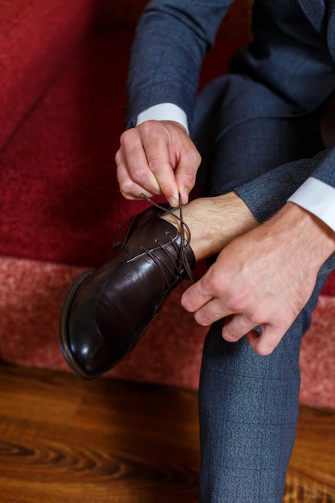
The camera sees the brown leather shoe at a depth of 938 millimeters.
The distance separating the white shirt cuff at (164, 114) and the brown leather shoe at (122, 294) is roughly 267 millimeters.
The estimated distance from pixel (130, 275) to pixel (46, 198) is 268 millimeters.
